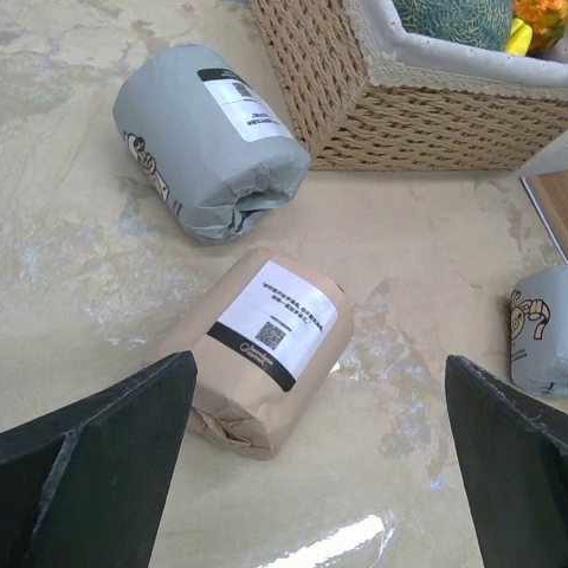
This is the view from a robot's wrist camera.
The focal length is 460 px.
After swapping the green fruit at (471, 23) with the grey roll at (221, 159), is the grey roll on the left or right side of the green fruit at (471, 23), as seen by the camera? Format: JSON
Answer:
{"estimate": "right"}
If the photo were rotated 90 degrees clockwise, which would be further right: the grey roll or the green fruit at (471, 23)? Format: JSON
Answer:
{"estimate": "the green fruit"}
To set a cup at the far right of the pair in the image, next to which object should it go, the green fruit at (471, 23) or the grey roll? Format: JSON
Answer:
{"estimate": "the green fruit"}
